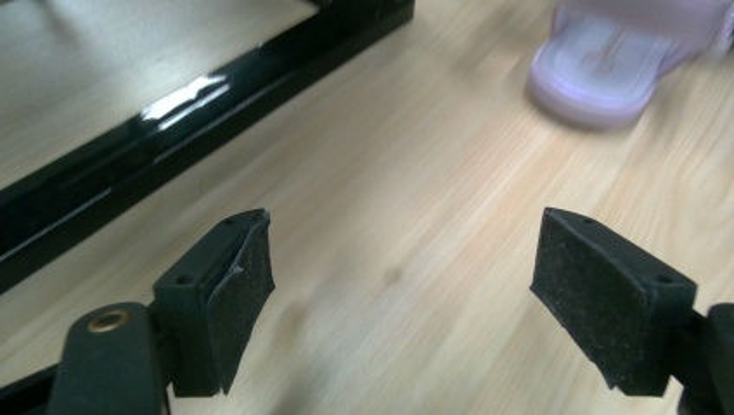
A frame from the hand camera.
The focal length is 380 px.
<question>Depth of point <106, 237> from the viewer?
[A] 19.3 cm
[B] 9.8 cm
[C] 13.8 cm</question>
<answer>C</answer>
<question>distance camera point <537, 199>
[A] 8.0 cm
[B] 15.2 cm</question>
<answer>B</answer>
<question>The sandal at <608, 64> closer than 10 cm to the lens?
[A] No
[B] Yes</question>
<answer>A</answer>
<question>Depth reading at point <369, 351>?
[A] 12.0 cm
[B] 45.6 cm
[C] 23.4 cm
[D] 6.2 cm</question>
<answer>A</answer>
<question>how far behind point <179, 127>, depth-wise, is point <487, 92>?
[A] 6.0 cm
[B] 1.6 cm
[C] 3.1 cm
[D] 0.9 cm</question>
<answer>C</answer>
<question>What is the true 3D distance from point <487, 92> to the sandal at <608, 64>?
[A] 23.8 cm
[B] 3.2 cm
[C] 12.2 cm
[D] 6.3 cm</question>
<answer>D</answer>
